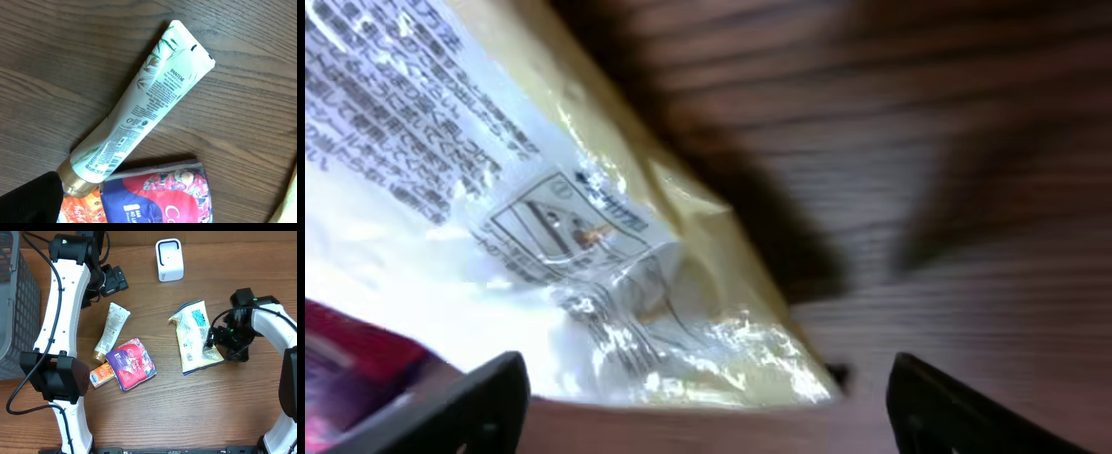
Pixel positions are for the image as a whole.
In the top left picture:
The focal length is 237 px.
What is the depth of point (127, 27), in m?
0.25
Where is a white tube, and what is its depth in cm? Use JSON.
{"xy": [140, 108], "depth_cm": 23.4}
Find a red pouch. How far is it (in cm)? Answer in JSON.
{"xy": [158, 199], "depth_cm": 25.4}
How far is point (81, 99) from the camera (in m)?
0.27
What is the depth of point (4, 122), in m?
0.27
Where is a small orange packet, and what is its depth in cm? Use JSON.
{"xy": [82, 211], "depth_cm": 28.1}
